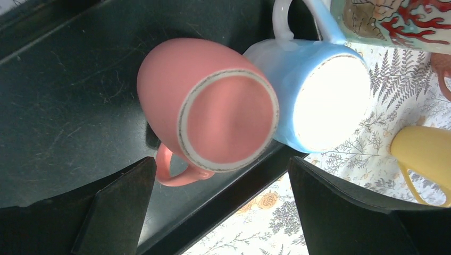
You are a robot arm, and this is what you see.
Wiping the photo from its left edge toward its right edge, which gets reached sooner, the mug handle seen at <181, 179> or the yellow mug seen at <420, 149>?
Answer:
The mug handle
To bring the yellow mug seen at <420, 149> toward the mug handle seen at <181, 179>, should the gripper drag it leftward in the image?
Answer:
Yes
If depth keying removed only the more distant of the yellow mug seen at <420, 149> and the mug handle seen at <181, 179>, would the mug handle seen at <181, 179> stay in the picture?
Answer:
Yes
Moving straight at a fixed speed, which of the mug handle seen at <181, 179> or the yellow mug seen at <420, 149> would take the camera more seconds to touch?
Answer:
The yellow mug
